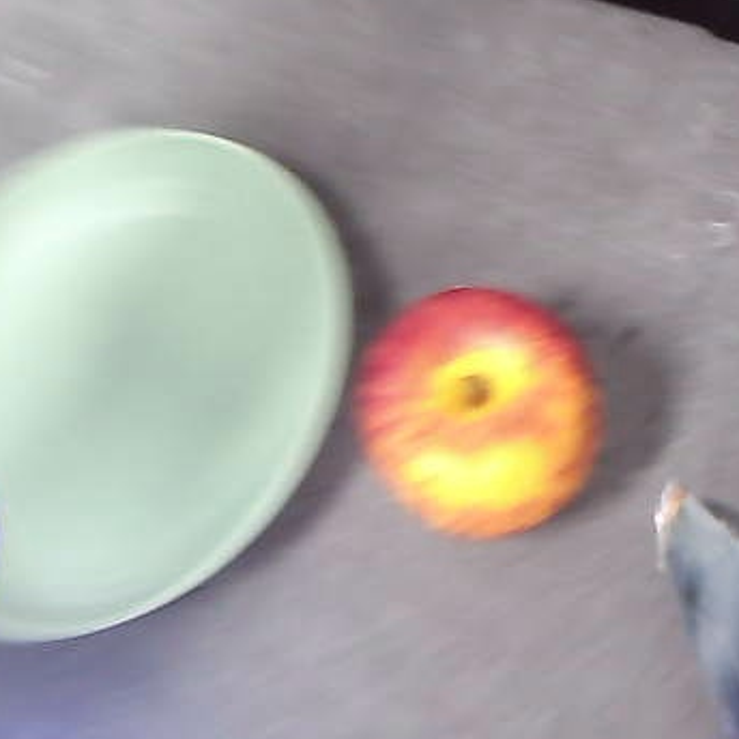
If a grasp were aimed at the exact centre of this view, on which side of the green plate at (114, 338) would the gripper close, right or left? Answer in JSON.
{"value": "right"}

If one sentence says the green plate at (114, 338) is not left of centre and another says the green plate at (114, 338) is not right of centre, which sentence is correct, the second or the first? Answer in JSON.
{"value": "the second"}

